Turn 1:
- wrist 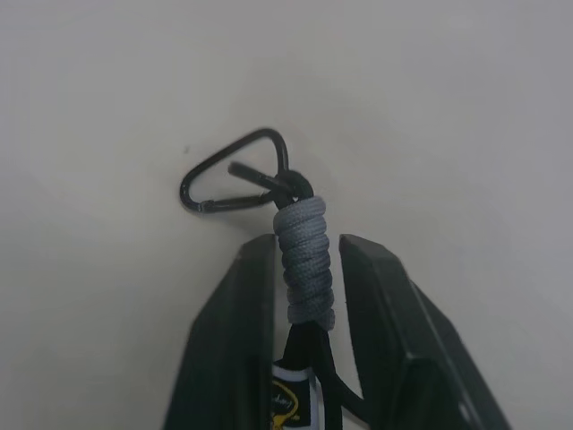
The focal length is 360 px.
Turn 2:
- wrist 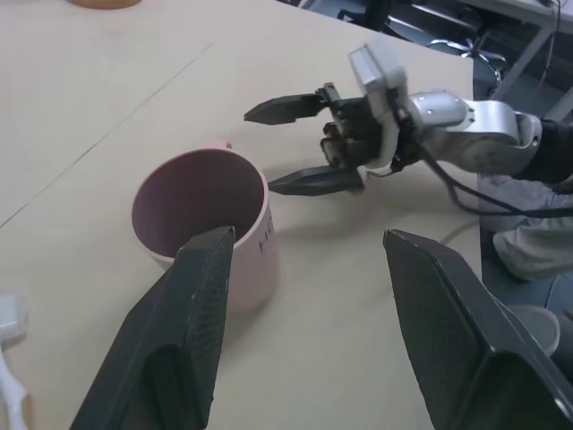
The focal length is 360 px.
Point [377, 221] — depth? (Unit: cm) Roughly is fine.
36
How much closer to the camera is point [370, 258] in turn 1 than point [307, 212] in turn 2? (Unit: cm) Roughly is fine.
28
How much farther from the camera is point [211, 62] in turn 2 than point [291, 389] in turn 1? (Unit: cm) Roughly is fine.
43
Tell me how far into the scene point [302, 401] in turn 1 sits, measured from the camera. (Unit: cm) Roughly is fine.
9
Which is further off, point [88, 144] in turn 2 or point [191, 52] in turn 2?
point [191, 52] in turn 2
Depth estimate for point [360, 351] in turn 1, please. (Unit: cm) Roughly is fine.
8
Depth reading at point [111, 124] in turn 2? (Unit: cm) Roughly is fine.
42
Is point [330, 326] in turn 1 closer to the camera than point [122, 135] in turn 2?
yep
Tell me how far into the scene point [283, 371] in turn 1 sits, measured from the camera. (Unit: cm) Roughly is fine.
9
